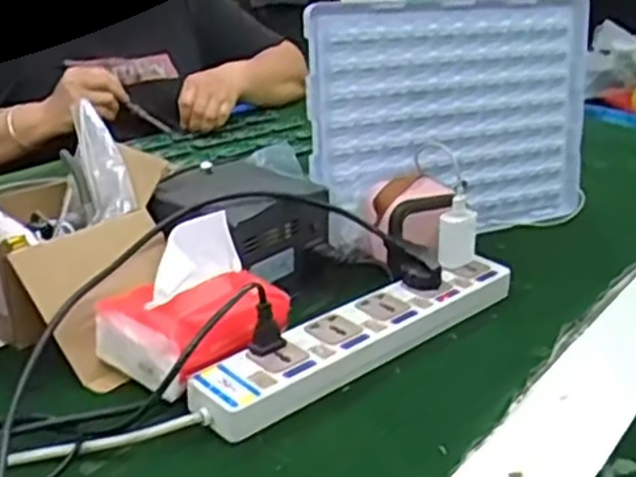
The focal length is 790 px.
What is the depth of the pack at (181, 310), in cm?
60.8
